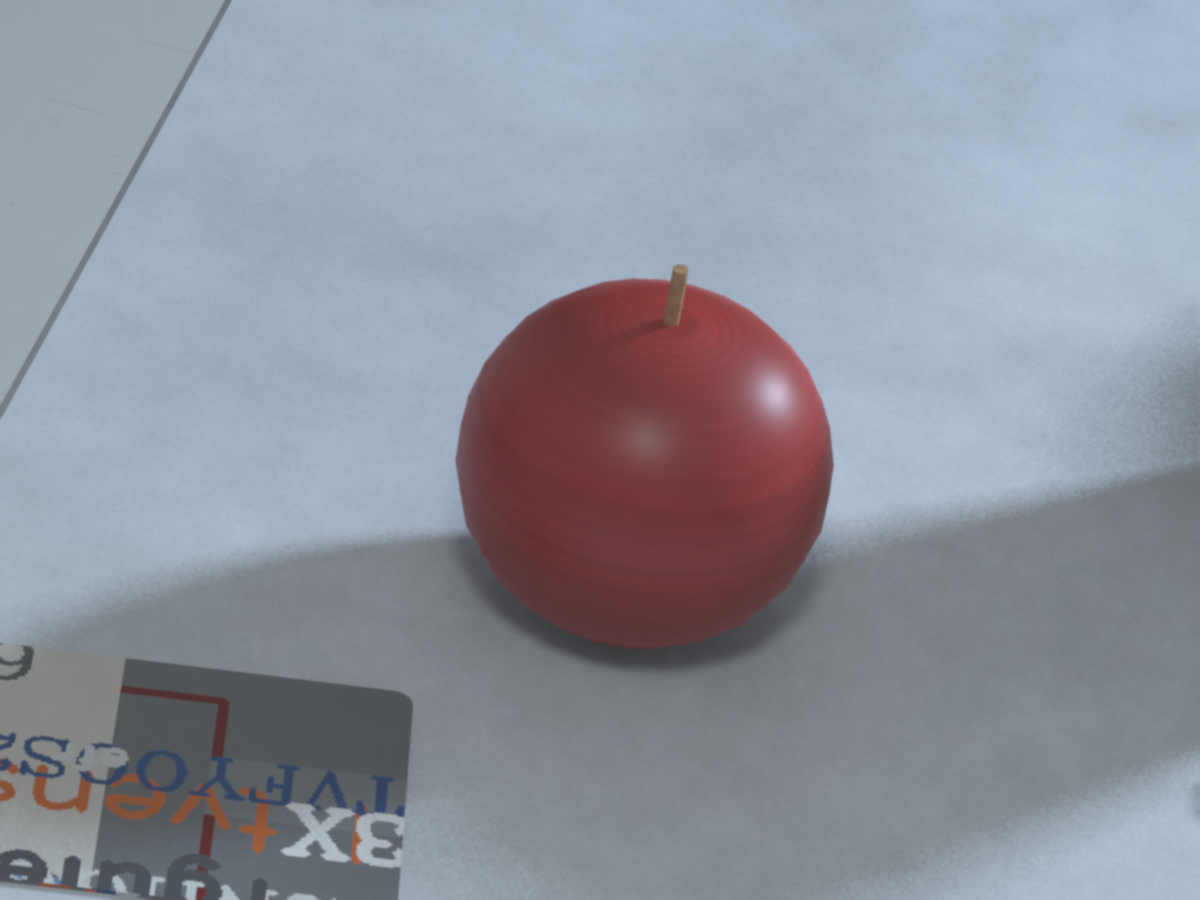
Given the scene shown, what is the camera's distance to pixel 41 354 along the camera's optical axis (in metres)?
0.79

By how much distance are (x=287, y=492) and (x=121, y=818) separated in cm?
8.9

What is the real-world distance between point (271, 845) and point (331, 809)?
0.01 m

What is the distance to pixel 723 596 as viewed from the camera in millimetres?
720

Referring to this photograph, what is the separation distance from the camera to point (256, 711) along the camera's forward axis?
0.72 meters

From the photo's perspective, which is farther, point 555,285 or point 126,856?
point 555,285

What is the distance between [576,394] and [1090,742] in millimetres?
104

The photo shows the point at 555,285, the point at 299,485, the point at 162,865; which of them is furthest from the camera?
the point at 555,285

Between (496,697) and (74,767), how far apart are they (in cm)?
7.0

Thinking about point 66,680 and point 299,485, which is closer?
point 66,680

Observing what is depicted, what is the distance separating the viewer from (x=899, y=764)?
730 millimetres

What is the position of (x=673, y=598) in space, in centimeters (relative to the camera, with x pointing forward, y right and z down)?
(71.7, 1.1, 2.3)

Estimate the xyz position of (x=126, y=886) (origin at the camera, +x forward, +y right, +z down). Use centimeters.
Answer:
(68.0, -7.0, 6.4)

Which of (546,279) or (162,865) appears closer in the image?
(162,865)

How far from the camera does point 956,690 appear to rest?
0.75m

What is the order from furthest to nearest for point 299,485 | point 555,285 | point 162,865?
point 555,285, point 299,485, point 162,865

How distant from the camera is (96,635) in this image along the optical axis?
0.73 metres

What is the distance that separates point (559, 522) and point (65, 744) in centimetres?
8.3

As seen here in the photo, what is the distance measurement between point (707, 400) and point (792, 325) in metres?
0.12

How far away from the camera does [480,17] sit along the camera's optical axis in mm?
894

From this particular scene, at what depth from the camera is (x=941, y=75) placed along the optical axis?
902mm

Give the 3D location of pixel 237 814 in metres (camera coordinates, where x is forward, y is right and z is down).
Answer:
(0.697, -0.055, 0.055)

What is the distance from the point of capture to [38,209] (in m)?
1.94
